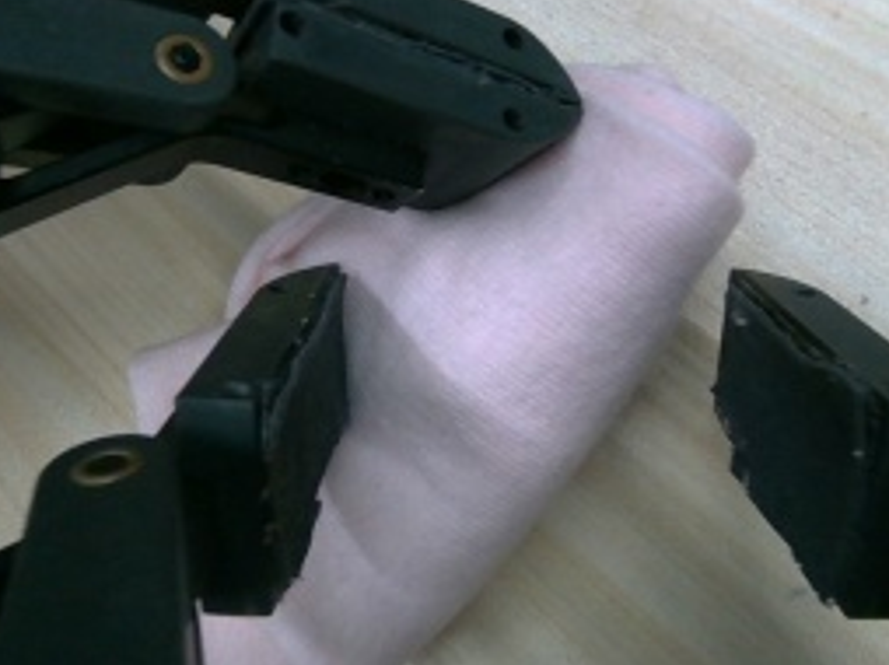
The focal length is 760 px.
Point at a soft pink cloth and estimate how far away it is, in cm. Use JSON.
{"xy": [516, 292], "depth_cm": 8.5}
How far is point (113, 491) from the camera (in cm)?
6.1
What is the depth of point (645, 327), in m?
0.087
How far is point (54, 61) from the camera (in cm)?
6.2
